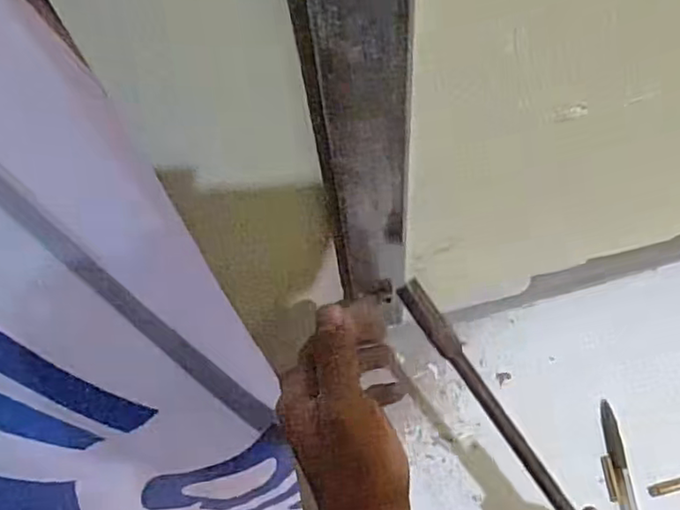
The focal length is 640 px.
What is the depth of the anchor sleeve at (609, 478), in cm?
53.7
